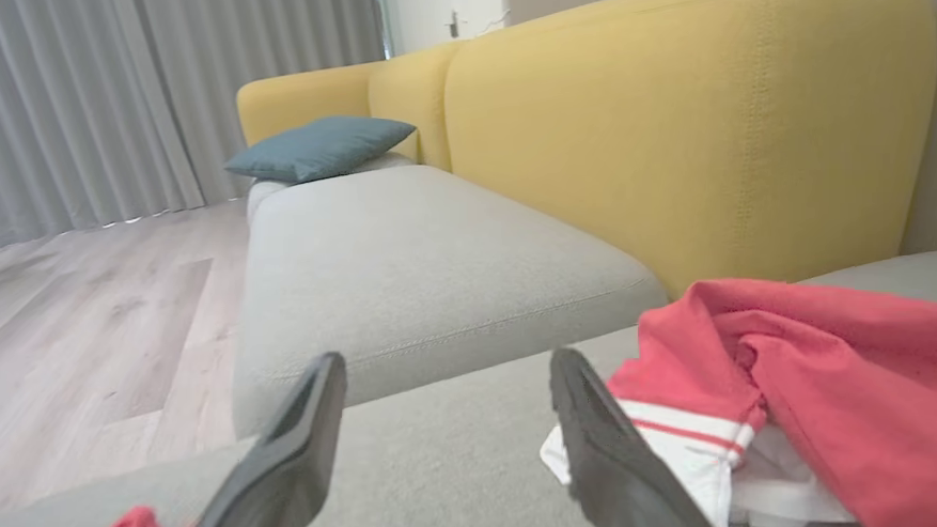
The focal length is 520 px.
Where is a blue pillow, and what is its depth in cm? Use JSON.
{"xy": [313, 152], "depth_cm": 155.9}
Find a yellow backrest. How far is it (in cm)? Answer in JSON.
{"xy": [693, 114], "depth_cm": 61.5}
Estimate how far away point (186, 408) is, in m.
1.172
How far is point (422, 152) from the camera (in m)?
1.801
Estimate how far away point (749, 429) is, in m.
0.229
